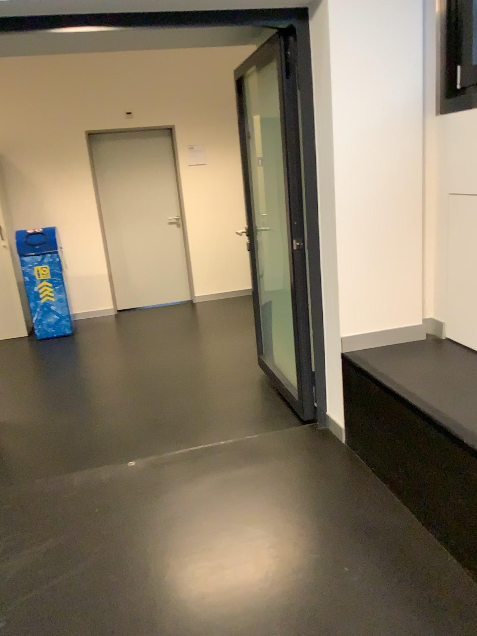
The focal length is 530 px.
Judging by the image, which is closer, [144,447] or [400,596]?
[400,596]

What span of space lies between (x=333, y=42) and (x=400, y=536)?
1996mm

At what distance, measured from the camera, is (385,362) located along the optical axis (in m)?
2.38

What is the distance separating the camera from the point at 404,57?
90.4 inches

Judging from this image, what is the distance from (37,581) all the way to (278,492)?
3.32 ft

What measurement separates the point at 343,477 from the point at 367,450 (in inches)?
6.6

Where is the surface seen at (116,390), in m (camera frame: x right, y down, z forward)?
(-0.87, 0.57, 3.78)

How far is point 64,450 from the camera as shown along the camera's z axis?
2932 mm

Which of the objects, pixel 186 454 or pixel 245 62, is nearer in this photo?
pixel 186 454

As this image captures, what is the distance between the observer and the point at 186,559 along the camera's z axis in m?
1.97

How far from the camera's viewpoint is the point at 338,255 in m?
2.44

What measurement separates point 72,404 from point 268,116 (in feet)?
7.42

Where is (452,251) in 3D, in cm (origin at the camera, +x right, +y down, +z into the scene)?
(103, -29, 252)

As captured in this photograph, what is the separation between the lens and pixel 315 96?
2.35 metres

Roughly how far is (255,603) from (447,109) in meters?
2.21

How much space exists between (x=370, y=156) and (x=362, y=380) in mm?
1006

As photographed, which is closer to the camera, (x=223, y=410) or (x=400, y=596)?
(x=400, y=596)

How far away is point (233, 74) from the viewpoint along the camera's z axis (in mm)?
3363

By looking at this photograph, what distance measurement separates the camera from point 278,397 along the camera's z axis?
11.1 feet

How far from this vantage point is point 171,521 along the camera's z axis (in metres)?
2.18

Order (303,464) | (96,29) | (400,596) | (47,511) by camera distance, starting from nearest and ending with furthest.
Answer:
(400,596), (96,29), (47,511), (303,464)

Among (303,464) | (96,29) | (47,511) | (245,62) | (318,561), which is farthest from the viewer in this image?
(245,62)

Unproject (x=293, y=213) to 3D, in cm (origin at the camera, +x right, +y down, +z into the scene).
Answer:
(29, -50, 270)
